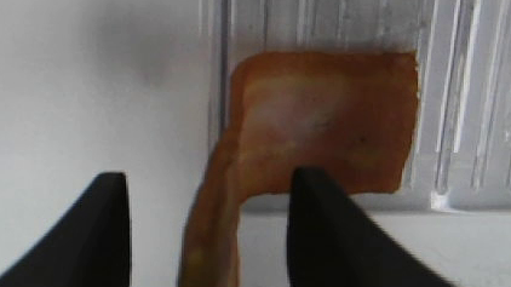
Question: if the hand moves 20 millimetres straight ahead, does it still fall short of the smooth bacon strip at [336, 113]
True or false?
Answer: true

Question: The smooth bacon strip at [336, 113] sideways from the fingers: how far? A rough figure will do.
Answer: right by 37 millimetres

